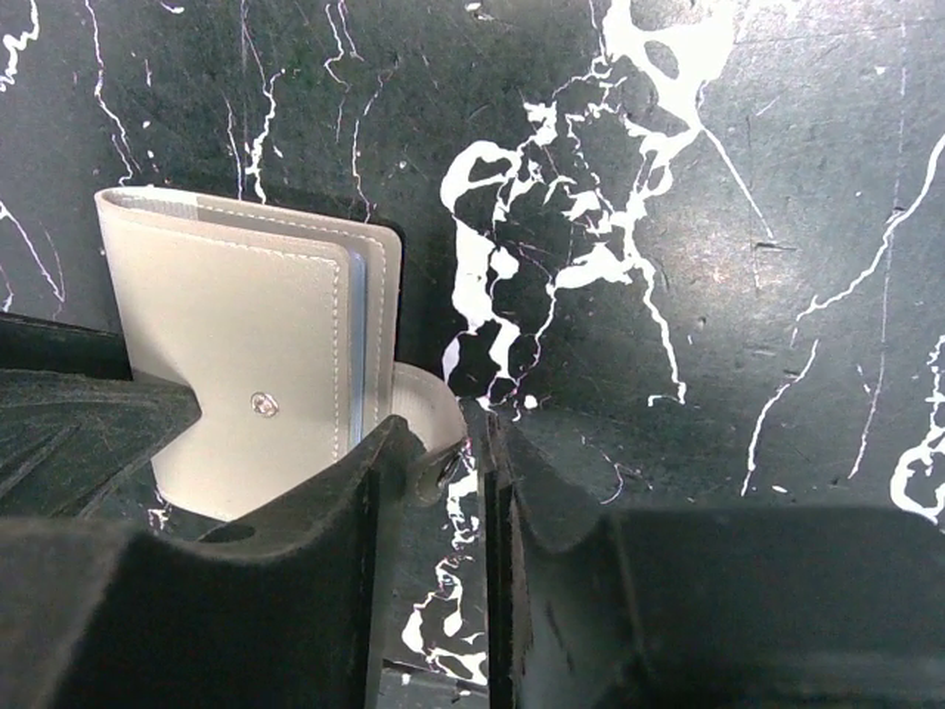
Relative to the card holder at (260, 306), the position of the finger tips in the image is lower.
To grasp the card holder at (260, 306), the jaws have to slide left.
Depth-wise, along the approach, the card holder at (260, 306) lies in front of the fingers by 1 inch.
